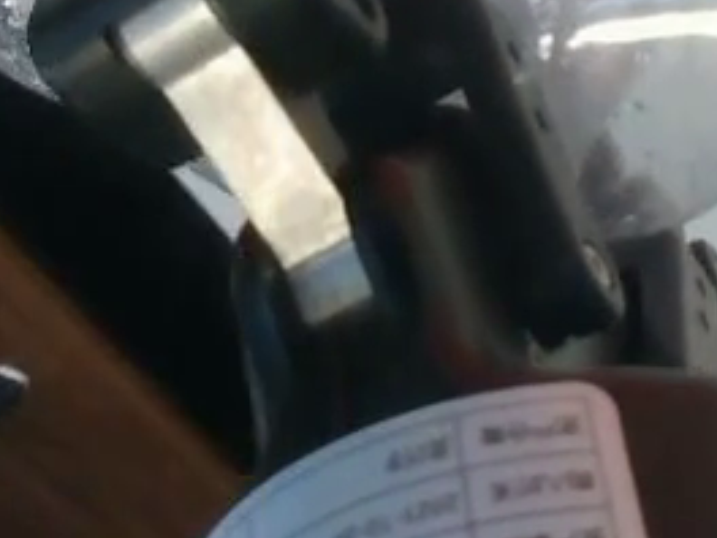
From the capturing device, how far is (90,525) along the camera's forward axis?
4.053 feet

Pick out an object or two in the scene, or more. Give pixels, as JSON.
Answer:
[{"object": "bottle", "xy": [636, 47]}]

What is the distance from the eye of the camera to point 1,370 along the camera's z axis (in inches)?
41.66

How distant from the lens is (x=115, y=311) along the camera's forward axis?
1.008 m

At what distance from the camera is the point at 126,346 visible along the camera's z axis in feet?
3.310

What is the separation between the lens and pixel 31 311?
3.196 feet
